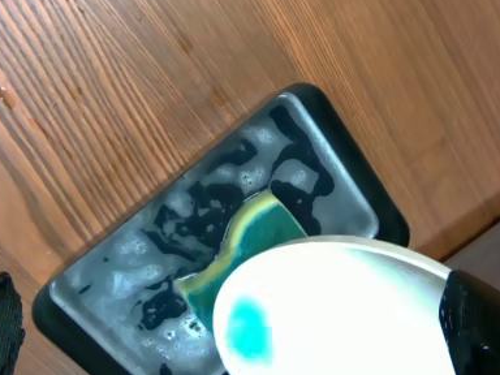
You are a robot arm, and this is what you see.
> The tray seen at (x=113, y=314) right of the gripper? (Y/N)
N.
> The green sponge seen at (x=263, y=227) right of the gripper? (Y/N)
Y.
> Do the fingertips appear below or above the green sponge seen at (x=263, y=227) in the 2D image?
Below.
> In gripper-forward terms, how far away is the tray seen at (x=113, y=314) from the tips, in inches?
~7.0 inches.
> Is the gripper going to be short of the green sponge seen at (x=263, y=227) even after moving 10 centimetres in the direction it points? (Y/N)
Y.
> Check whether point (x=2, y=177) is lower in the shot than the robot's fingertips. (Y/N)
N.
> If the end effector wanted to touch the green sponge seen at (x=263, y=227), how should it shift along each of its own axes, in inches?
1.1 inches right, 5.9 inches down, 8.8 inches forward.
